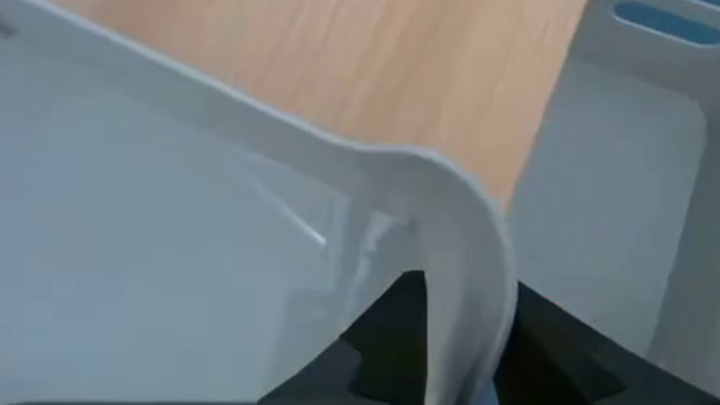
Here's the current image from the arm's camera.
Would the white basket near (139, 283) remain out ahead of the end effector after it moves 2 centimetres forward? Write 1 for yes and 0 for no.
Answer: 1
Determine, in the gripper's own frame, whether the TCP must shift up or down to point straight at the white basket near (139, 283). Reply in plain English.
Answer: Move down.
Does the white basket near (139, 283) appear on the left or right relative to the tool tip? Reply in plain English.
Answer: For the white basket near (139, 283), it's left.
